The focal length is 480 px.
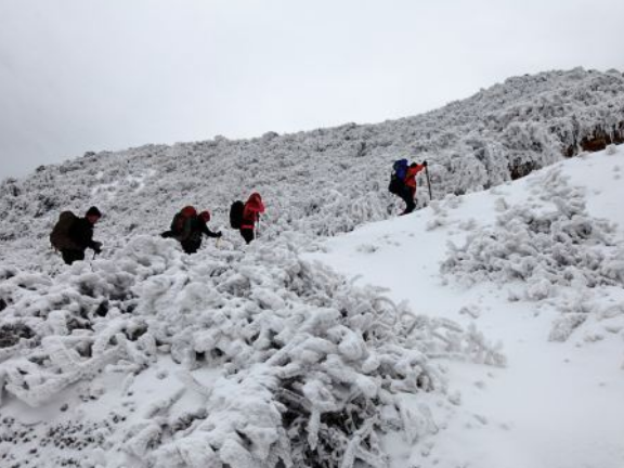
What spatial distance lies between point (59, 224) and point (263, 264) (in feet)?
17.3

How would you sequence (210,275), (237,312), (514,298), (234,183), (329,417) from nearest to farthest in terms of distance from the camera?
(329,417) → (237,312) → (210,275) → (514,298) → (234,183)

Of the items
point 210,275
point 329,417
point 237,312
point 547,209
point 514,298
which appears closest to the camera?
point 329,417

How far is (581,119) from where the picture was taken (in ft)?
60.9

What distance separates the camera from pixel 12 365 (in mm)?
4004

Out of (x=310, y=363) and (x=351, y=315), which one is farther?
(x=351, y=315)

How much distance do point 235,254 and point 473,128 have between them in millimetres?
17988

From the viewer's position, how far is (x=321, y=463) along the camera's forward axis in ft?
11.7

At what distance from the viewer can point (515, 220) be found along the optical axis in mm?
9089

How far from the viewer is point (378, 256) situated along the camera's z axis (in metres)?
10.8

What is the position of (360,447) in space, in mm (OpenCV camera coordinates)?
(363, 1611, 3592)

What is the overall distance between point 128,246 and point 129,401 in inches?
101

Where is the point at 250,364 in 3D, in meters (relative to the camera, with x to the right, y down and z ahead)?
(-0.53, 1.14, 4.14)

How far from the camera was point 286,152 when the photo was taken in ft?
90.8

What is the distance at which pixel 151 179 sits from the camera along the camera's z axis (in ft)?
90.2

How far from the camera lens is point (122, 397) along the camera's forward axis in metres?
4.08

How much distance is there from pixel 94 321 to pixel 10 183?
1176 inches

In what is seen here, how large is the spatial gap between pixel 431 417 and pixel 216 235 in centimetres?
782

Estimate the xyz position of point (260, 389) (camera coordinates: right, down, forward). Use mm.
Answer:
(-389, 1172, 3592)

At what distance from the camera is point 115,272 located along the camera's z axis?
5.72 m

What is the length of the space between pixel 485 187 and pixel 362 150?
961 centimetres

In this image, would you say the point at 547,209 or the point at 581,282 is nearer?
the point at 581,282

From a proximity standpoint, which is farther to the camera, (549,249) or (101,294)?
(549,249)
